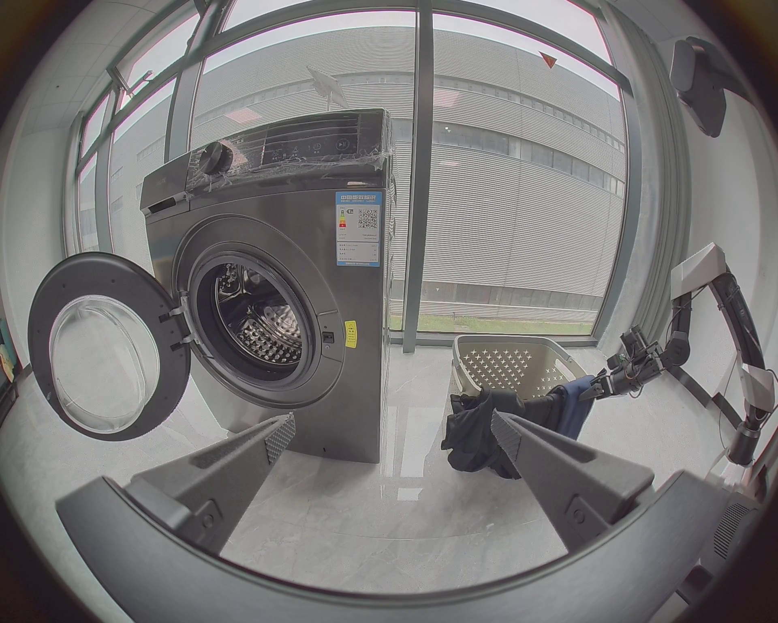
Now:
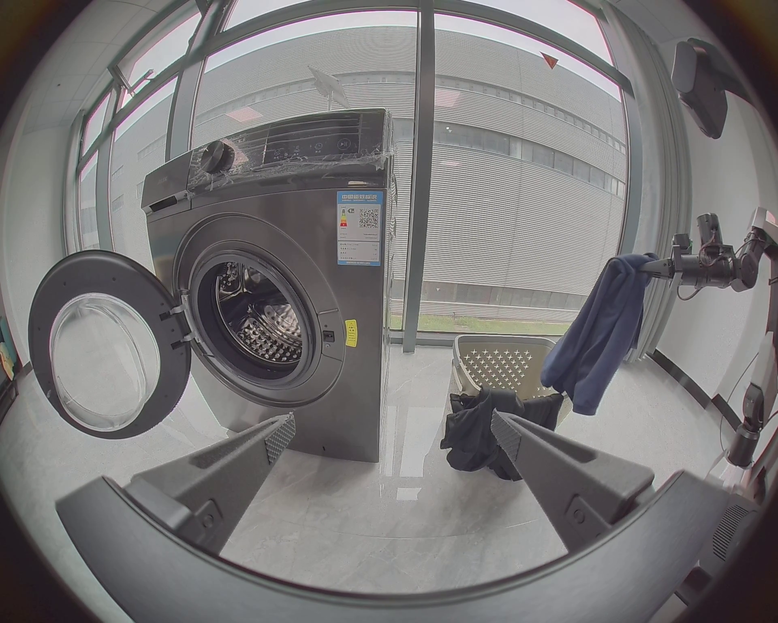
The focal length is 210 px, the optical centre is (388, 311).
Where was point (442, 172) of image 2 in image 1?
[441, 173]
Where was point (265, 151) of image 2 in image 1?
[263, 152]
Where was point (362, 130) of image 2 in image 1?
[361, 131]
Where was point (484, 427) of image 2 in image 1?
[484, 428]
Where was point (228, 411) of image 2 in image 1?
[228, 412]
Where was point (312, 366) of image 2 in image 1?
[312, 367]
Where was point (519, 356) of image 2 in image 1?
[519, 356]
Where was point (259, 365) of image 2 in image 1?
[258, 366]
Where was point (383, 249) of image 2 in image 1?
[383, 250]
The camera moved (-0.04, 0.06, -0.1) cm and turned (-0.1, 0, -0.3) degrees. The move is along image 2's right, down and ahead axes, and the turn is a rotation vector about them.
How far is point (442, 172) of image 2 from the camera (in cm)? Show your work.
In image 1: (441, 173)
Lens distortion: too large to triangulate
Estimated depth ≈ 89.7 cm
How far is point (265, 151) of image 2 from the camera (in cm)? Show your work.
In image 1: (263, 152)
Lens distortion: too large to triangulate
Estimated depth ≈ 24.4 cm
